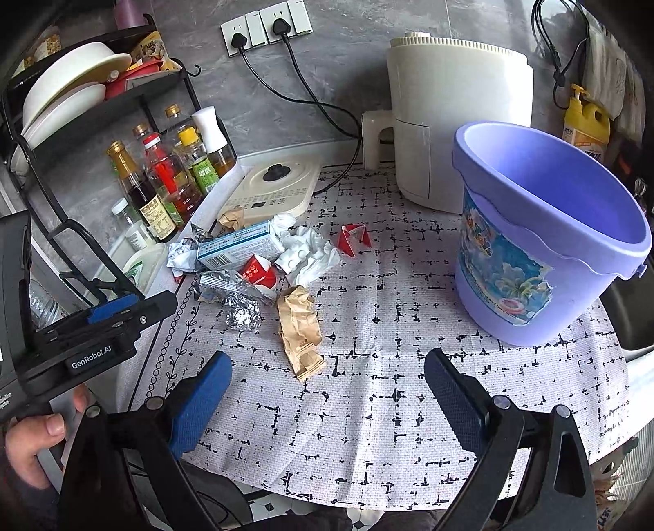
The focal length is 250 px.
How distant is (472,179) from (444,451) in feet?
0.688

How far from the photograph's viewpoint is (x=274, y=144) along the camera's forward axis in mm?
508

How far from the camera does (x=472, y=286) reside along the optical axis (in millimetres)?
199

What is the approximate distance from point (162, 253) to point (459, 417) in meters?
0.508

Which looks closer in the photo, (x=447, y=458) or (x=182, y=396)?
(x=182, y=396)

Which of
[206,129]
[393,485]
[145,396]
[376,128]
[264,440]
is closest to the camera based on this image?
[393,485]

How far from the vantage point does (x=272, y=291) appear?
301mm

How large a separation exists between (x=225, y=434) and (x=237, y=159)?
1.823ft

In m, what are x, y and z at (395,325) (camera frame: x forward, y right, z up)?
(0.247, 0.070, -0.046)

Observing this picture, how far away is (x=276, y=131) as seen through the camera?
48.1 cm

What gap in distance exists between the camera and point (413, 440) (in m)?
0.172

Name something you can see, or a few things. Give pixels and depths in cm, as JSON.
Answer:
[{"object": "small red folded carton", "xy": [347, 241], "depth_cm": 30.9}, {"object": "crumpled brown paper bag", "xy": [301, 326], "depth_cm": 22.5}, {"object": "white wrapper", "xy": [308, 254], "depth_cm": 31.8}, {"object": "purple bucket", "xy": [510, 286], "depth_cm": 14.9}, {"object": "red packet", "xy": [257, 271], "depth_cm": 30.7}]

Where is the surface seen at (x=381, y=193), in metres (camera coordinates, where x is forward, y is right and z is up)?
(0.399, 0.092, 0.146)

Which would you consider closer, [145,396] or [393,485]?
[393,485]

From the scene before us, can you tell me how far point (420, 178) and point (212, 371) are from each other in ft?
1.093

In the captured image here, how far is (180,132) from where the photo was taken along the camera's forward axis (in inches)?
14.76

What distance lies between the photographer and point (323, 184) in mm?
456

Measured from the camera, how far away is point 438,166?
28.0cm
